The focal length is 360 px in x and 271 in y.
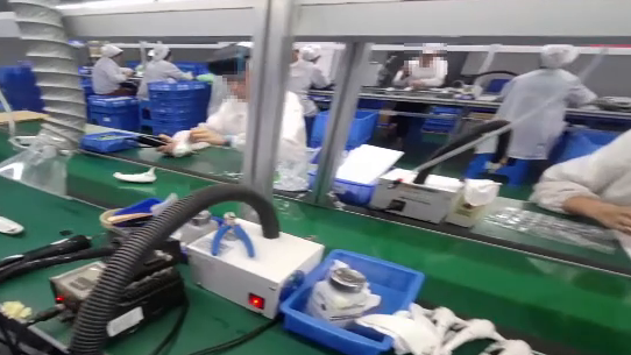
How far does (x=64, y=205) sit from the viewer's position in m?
0.791

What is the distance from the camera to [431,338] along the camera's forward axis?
46.5 cm

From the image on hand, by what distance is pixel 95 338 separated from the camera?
9.34 inches

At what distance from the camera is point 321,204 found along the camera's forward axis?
3.180 ft

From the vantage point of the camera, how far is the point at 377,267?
0.619 meters

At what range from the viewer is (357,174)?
3.695 ft

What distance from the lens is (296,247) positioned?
1.740 feet

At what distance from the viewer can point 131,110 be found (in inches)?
175.45

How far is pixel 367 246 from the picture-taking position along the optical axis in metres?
1.026
